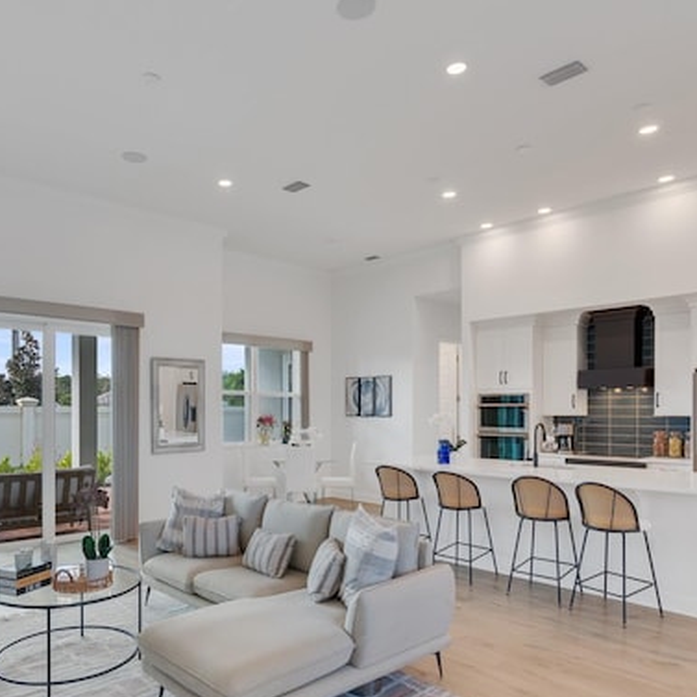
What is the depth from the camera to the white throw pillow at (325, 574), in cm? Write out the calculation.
Edge pixels: (333, 538), (319, 602)
Real size across the line of sight ≈ 35.7 cm
Apparent size = √((333 - 319)² + (602 - 538)²) = 66 px
Focal length ≈ 600 px
Distance from the camera = focal length × real size / apparent size = 600 × 35.7 / 66 = 324.5 cm
